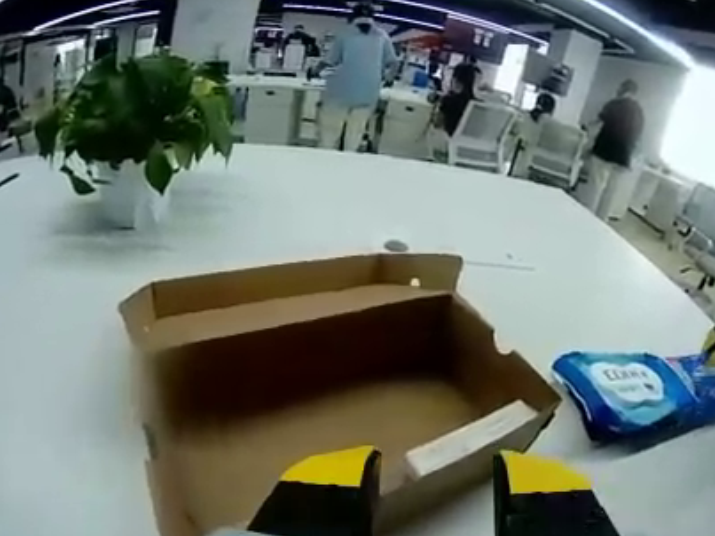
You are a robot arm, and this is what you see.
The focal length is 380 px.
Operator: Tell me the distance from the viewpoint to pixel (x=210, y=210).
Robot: 64.9 centimeters
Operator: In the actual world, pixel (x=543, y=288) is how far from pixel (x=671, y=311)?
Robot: 30.9 centimeters
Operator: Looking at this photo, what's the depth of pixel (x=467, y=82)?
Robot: 239.5 centimeters
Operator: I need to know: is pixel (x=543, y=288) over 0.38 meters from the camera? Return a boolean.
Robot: true
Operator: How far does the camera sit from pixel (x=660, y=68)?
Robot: 318.3 centimeters
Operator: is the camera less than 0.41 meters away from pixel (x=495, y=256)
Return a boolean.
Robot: false
